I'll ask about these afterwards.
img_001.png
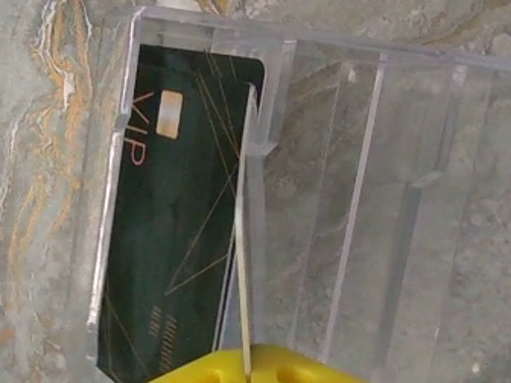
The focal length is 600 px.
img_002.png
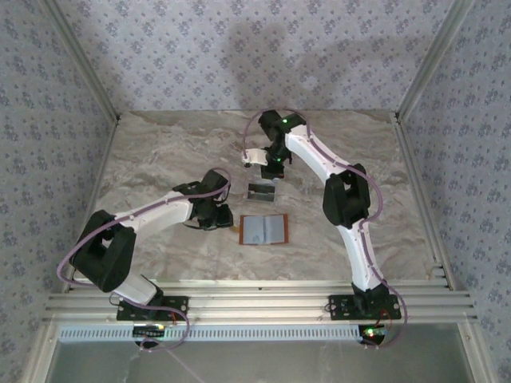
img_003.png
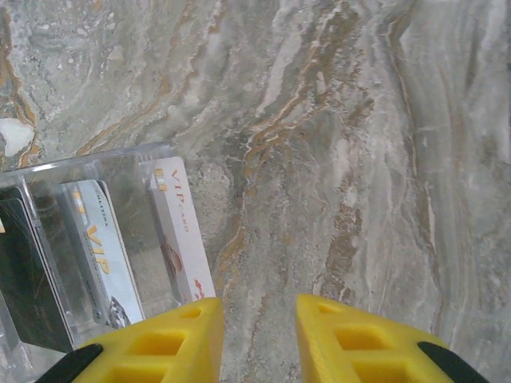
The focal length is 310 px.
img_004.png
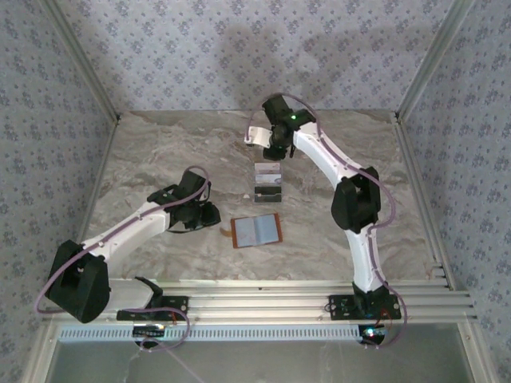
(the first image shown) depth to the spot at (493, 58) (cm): 16.8
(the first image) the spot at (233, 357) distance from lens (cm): 8.8
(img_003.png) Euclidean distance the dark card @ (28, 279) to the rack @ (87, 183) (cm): 6.4
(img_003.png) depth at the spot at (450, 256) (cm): 30.1
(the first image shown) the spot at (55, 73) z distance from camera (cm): 16.9
